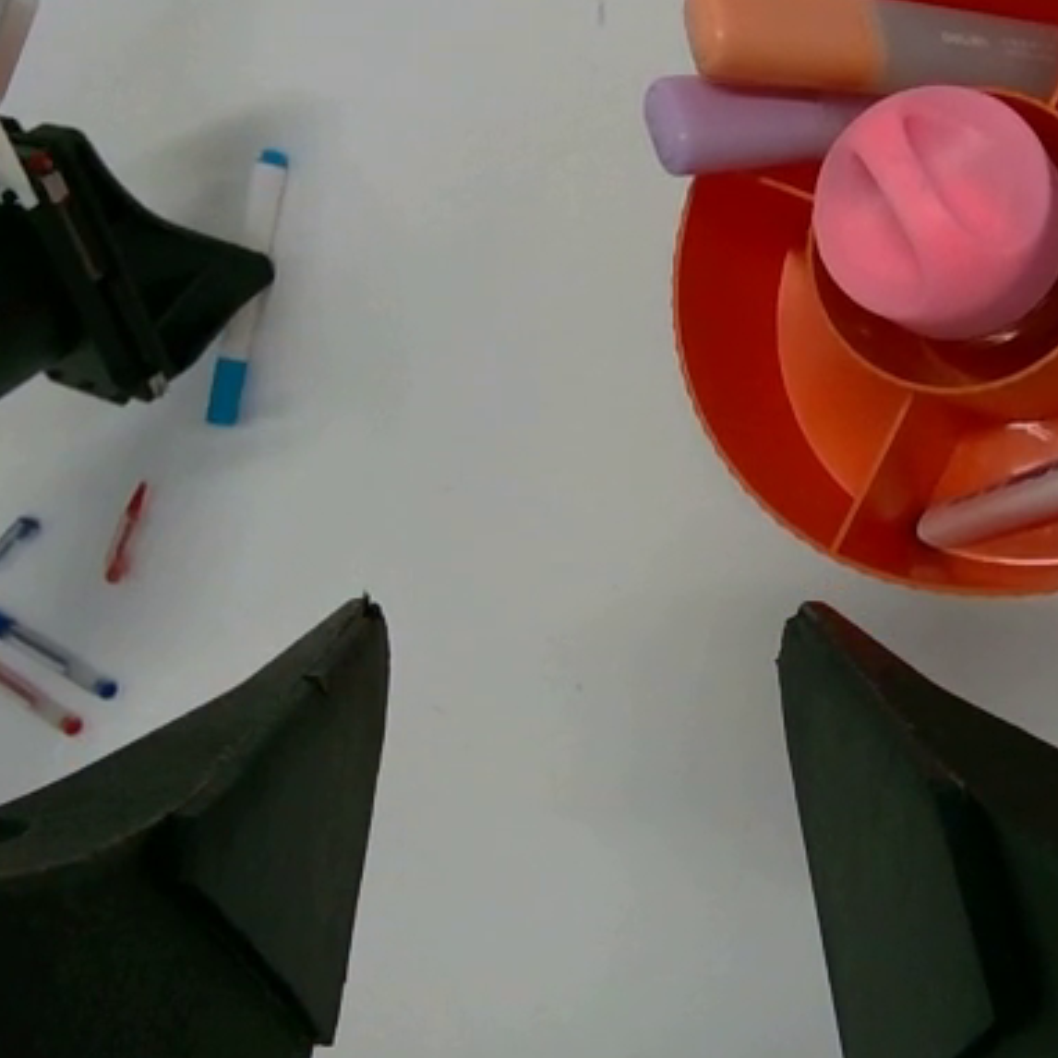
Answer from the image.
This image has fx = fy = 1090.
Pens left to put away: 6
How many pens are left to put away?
6 pens
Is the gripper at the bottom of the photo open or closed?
The gripper is open.
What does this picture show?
It shows dark gripper jaws over a white surface, with several pens and a marker on the left and a round orange container holding colourful items at the upper right.
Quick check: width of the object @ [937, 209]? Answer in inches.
1.9
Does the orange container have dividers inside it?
Yes, the orange container has dividers inside it.
